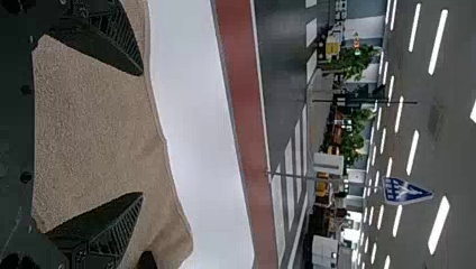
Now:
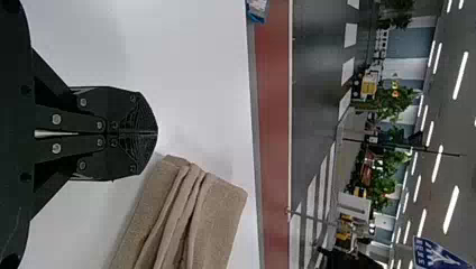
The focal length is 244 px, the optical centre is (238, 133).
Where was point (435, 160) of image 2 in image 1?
[396, 112]
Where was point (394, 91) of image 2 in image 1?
[356, 49]
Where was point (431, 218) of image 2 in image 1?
[396, 165]
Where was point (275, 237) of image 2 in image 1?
[258, 200]
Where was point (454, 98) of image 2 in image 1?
[410, 50]
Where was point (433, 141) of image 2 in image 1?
[395, 93]
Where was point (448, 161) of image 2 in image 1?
[408, 111]
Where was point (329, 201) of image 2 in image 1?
[306, 163]
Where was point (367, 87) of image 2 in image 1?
[331, 48]
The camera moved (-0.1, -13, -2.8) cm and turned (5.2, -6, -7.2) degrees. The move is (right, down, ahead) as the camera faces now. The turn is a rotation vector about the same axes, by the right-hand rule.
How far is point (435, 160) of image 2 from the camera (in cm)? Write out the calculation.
Same point in image 1: (396, 112)
Lens distortion: small
Corrected for the turn = (396, 112) rotated by (-5.2, 6, 7.2) degrees = (435, 157)
Disparity in y = 157 − 160 = -3 px, too small to triangulate
Depth by eye ≈ 750.3 cm
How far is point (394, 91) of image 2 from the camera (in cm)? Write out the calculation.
Same point in image 1: (356, 49)
Lens distortion: small
Corrected for the turn = (356, 49) rotated by (-5.2, 6, 7.2) degrees = (395, 86)
Disparity in y = 86 − 91 = -5 px, too small to triangulate
Depth by eye ≈ 801.6 cm
